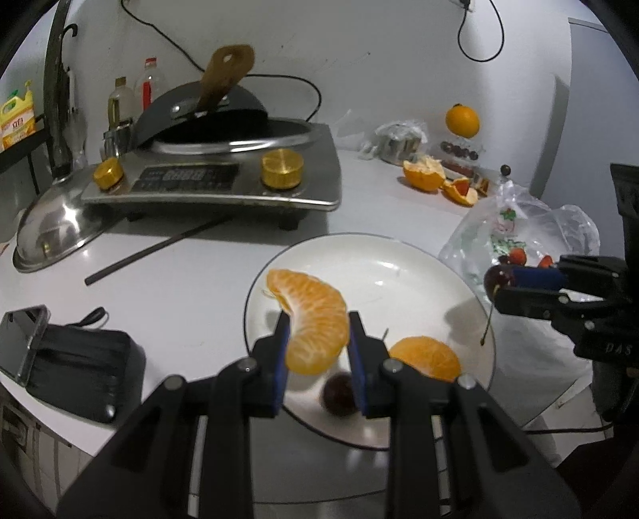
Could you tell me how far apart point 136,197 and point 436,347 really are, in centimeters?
approx 30.6cm
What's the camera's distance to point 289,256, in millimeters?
Depth: 197mm.
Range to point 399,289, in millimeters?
The depth is 216mm.
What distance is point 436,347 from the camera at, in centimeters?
It's about 14.6cm away.
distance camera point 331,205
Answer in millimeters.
215mm from the camera.
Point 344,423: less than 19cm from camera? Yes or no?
yes
